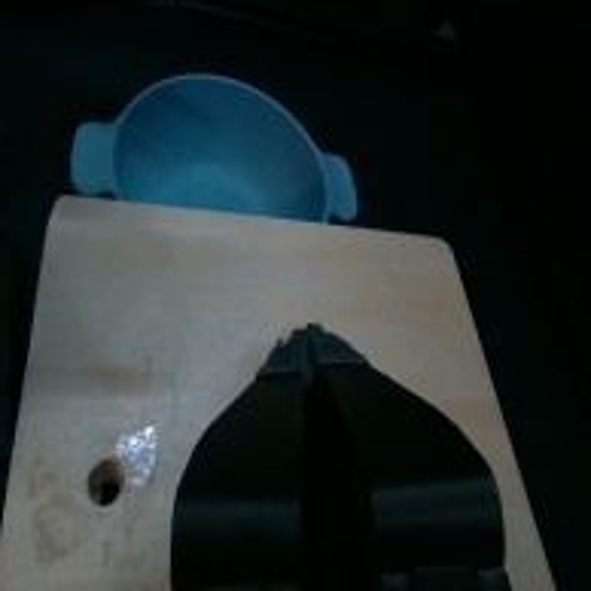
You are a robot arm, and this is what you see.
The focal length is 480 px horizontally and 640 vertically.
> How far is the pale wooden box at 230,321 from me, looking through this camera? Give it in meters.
0.159 meters
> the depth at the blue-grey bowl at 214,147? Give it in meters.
0.339 meters
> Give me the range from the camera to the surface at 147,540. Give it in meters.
0.122 meters
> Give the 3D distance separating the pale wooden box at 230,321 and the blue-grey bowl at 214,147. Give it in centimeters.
20.2 centimeters
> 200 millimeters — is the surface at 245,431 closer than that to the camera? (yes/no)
yes
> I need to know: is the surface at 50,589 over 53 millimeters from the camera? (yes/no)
yes
